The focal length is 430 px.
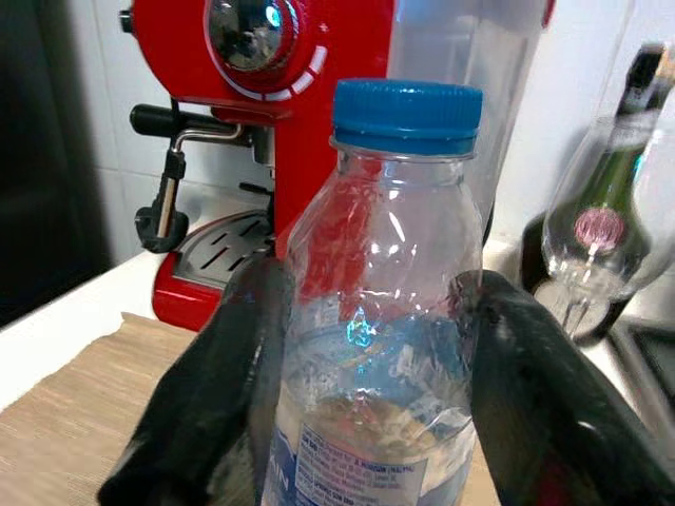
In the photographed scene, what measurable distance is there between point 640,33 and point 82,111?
60.7 centimetres

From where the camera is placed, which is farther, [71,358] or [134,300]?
[134,300]

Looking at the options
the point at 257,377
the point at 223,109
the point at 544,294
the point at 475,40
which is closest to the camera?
the point at 257,377

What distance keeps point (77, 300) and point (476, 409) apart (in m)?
0.394

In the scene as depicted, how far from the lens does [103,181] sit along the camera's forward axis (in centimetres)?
61.0

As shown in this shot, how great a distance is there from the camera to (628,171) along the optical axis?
0.996 feet

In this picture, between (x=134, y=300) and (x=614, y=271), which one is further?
(x=134, y=300)

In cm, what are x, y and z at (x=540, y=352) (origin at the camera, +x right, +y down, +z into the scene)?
(3.2, 1.6, 6.6)

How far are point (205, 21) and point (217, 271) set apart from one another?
0.670ft

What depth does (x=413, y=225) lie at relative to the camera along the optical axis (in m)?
0.090

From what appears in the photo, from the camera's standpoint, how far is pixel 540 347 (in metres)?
0.068

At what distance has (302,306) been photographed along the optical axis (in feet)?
0.324

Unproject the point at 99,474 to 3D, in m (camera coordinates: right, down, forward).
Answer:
(-0.129, 0.124, 0.234)

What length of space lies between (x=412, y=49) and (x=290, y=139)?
86 mm

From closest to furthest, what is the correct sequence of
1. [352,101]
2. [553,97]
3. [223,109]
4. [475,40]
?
[352,101]
[475,40]
[223,109]
[553,97]

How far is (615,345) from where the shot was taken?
1.249 feet

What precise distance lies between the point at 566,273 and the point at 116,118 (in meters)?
0.559

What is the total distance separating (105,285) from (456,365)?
16.00 inches

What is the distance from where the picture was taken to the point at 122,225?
640 millimetres

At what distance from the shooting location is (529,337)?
0.234 feet

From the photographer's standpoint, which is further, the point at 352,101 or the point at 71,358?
the point at 71,358

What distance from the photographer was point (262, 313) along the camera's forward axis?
80 millimetres

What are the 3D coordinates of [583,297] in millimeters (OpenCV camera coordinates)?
(170, 34, 293)
